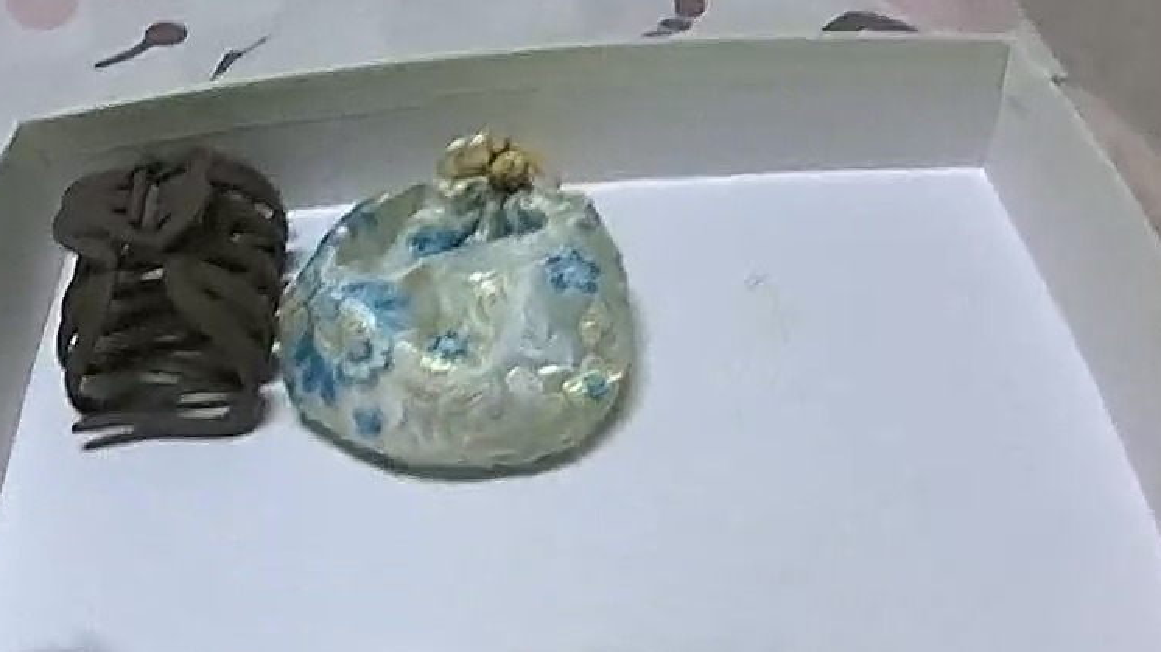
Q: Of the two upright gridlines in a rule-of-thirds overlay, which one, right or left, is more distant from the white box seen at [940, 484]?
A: Left
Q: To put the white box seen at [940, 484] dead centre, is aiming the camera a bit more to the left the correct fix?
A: No
